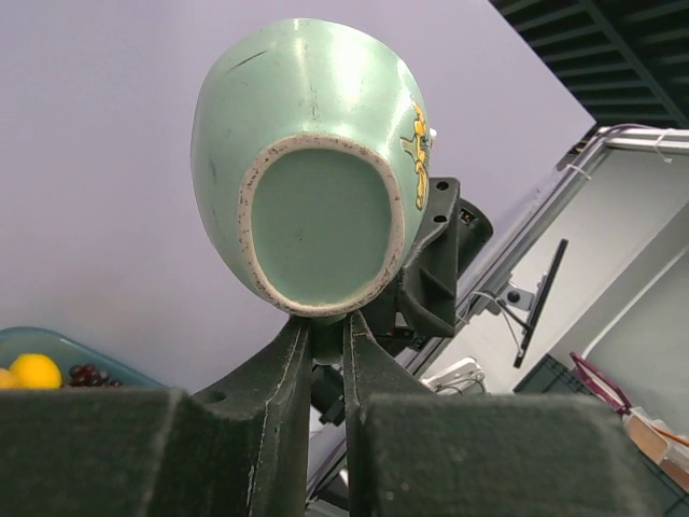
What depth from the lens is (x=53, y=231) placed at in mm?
678

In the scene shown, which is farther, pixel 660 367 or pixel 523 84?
pixel 660 367

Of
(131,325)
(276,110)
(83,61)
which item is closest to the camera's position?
(276,110)

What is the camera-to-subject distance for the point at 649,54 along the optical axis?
7.007 feet

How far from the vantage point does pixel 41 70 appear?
1.970ft

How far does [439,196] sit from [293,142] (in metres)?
0.186

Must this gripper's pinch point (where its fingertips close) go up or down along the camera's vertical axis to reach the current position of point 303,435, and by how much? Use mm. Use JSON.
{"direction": "down", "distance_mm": 26}

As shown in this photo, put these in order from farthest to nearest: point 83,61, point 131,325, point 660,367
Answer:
point 660,367 → point 131,325 → point 83,61

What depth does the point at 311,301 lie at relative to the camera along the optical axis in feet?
0.369

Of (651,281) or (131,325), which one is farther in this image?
(651,281)

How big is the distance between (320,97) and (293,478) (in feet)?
0.281

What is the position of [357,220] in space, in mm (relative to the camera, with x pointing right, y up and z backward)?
(3, 11, -103)

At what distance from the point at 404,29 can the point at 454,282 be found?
53.2 cm

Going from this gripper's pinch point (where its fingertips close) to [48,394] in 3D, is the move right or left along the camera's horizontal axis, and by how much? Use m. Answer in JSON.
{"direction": "left", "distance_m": 0.018}

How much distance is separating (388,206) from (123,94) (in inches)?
26.30

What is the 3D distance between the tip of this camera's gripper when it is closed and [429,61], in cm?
62.4

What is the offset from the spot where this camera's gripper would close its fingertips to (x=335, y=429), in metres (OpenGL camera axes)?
(-0.018, -0.319, -0.709)

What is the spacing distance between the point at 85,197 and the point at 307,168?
709 mm

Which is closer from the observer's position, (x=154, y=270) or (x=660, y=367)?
(x=154, y=270)

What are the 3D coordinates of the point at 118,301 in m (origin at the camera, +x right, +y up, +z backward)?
(-0.399, -0.065, -0.732)

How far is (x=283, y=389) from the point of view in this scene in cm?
8.0

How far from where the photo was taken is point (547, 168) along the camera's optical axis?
2.468ft

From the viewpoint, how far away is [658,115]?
239.1cm

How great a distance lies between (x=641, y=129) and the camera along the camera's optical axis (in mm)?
658

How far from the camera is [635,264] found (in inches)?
97.97

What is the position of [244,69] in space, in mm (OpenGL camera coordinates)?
(-25, 48, -104)

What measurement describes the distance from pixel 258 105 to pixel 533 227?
2.470ft
